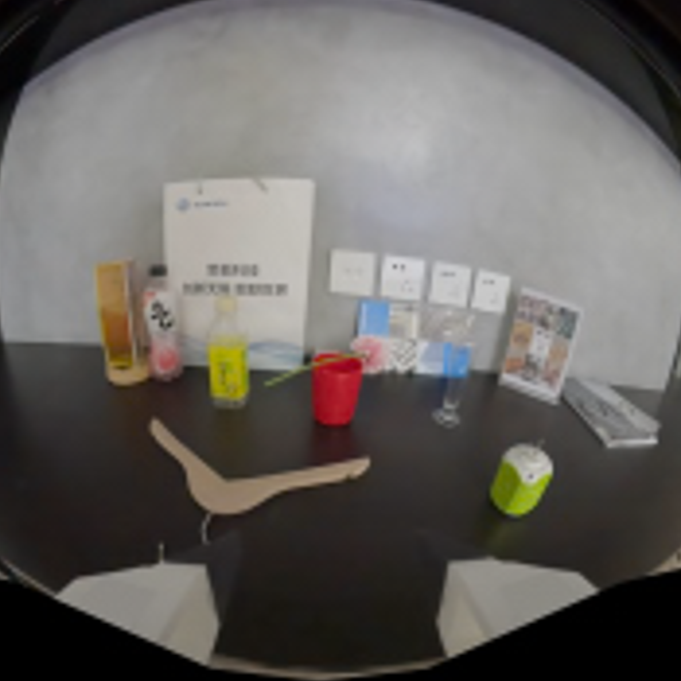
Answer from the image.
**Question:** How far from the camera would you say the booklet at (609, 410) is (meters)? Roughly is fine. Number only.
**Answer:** 0.60

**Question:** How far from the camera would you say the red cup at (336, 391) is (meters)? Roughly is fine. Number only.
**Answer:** 0.46

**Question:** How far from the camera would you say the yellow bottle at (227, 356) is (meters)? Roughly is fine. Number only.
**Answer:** 0.46

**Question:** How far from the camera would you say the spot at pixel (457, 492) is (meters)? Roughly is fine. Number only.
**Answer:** 0.37

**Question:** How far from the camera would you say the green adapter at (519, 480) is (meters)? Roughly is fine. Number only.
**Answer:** 0.31

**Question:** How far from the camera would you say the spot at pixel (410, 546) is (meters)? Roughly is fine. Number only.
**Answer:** 0.29

